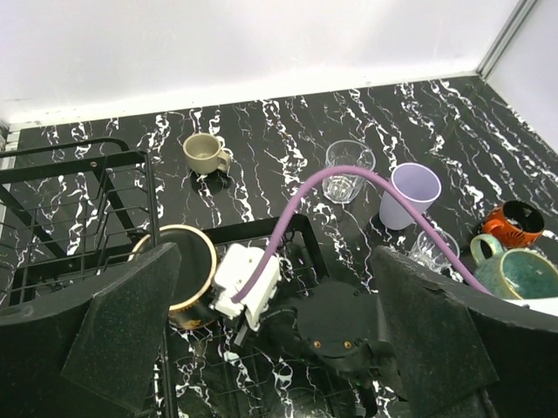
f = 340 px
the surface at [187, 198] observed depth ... 60.7cm
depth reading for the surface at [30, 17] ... 55.5cm
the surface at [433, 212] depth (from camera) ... 63.2cm
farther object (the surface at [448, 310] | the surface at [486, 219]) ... the surface at [486, 219]
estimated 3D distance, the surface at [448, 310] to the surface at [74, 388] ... 9.0cm
